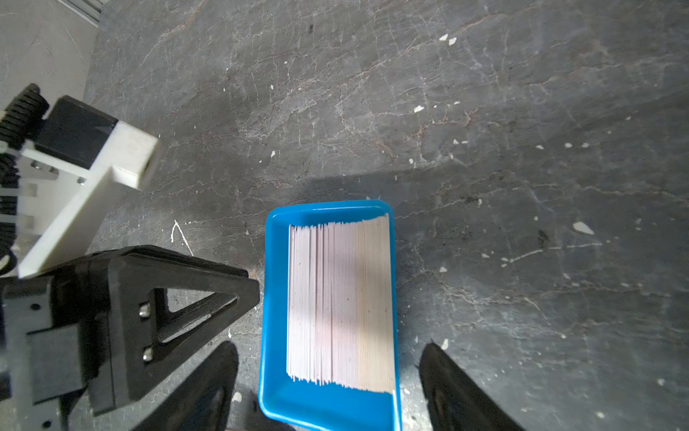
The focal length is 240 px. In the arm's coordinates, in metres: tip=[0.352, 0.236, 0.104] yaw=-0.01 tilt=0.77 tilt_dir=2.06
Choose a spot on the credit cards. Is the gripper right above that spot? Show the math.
Credit cards: at (339, 305)
Spot straight below the gripper: (365, 329)
Gap right in the picture ≈ -0.015 m
Gap up in the picture ≈ 0.011 m
Picture right, in the arm's axes = (cos(yaw), sin(yaw)) = (cos(-0.01), sin(-0.01)) = (1.000, -0.010)
Picture up, in the arm's axes = (-sin(yaw), cos(yaw)) = (0.010, 1.000)
Move = gap right × picture right + gap up × picture up = -0.015 × (1.000, -0.010) + 0.011 × (0.010, 1.000) = (-0.015, 0.011) m
Target = tip + move = (0.352, 0.236) + (-0.015, 0.011) = (0.337, 0.247) m
Distance to move = √((-0.015)² + 0.011²) = 0.019 m
Lined up (within 0.02 m)? 0.019 < 0.02, so yes
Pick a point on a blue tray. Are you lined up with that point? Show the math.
Blue tray: at (273, 299)
Spot straight below the gripper: (365, 329)
Gap right in the picture ≈ -0.068 m
Gap up in the picture ≈ 0.010 m
Picture right, in the arm's axes = (cos(yaw), sin(yaw)) = (cos(-0.01), sin(-0.01)) = (1.000, -0.010)
Picture up, in the arm's axes = (-sin(yaw), cos(yaw)) = (0.010, 1.000)
Move = gap right × picture right + gap up × picture up = -0.068 × (1.000, -0.010) + 0.010 × (0.010, 1.000) = (-0.068, 0.011) m
Target = tip + move = (0.352, 0.236) + (-0.068, 0.011) = (0.284, 0.247) m
Distance to move = √((-0.068)² + 0.011²) = 0.069 m
Lined up (within 0.02 m)? 0.069 ≥ 0.02, so no
